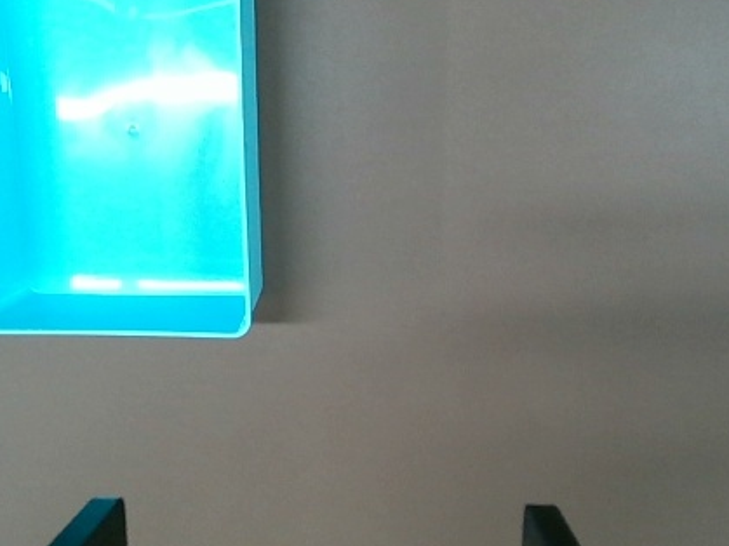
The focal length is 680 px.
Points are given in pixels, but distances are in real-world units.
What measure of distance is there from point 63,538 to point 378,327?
49.7 centimetres

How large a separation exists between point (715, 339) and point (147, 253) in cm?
52.8

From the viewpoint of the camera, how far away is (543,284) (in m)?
0.61

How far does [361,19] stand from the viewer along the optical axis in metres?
0.57

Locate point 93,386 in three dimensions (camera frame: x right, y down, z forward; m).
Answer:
(-0.260, 0.110, 0.644)

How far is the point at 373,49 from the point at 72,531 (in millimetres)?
511

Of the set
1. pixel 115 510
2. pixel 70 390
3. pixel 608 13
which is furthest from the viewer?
pixel 70 390

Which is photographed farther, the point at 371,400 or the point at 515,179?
the point at 371,400

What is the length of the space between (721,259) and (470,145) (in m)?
0.25

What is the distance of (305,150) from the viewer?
59.6cm

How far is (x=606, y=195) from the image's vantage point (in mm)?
592

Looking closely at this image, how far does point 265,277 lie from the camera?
2.026 feet

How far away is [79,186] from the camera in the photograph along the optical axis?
61.2cm

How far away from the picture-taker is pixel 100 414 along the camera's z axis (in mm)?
649

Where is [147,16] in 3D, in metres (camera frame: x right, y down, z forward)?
(-0.187, -0.220, 0.582)

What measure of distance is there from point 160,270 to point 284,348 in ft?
0.44

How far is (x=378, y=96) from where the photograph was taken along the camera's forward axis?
0.58m

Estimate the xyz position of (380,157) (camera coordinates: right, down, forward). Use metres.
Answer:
(0.014, -0.101, 0.594)

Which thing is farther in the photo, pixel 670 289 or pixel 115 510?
pixel 670 289

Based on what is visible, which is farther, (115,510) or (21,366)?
(21,366)

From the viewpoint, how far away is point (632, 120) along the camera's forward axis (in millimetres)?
580

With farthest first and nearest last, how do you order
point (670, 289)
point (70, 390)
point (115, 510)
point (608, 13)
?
1. point (70, 390)
2. point (670, 289)
3. point (608, 13)
4. point (115, 510)

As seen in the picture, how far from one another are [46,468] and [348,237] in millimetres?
381
